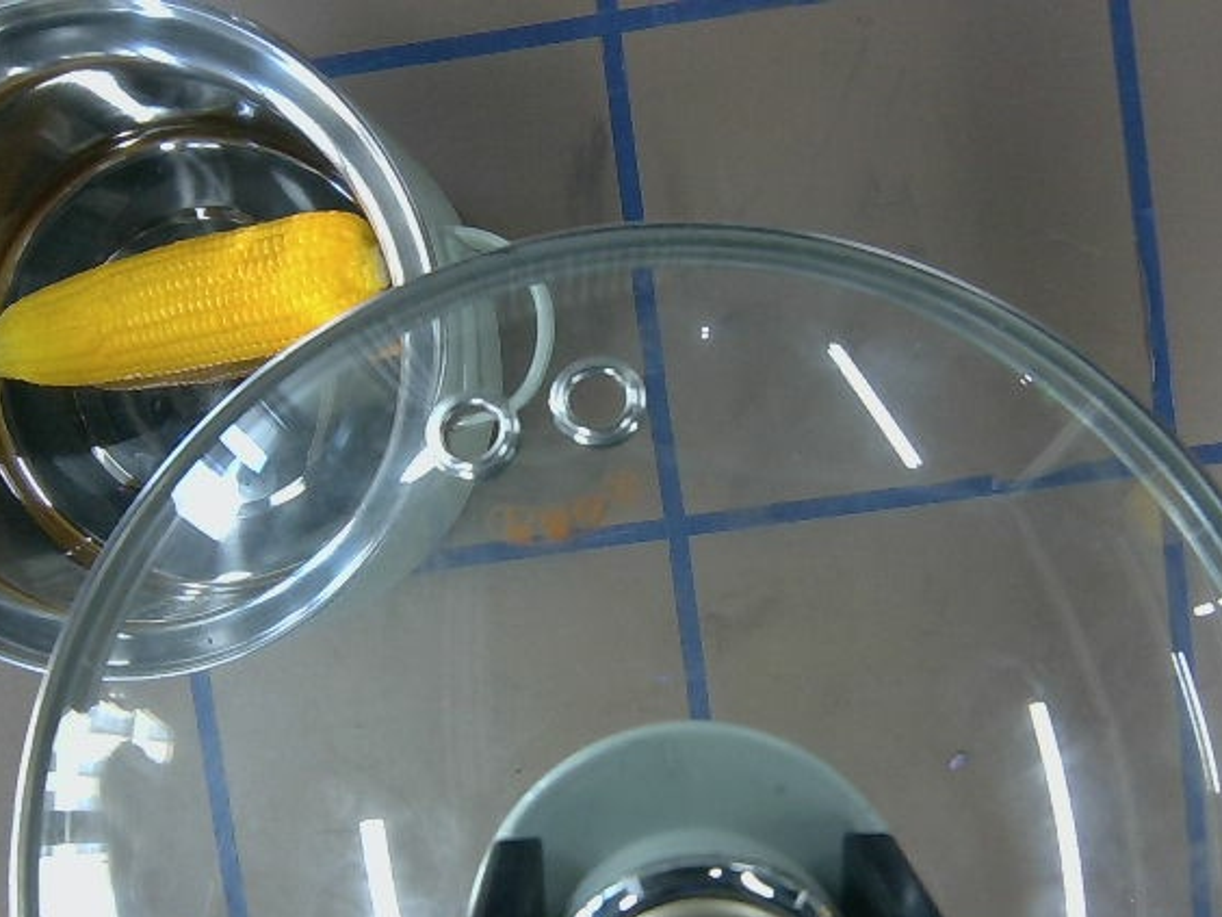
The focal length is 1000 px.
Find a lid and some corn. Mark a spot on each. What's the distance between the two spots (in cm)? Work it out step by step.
Lid: pixel (796, 493), depth ≈ 44.3 cm
Corn: pixel (193, 308), depth ≈ 38.1 cm
Difference across the image ≈ 25.0 cm
Depth difference = 44.3 − 38.1 = 6.2 cm
Straight-line distance = √(difference across the image² + depth difference²) = √(25.0² + 6.2²) = 25.8 cm
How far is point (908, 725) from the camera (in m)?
0.450
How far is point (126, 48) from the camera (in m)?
0.346
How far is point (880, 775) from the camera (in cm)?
45.5
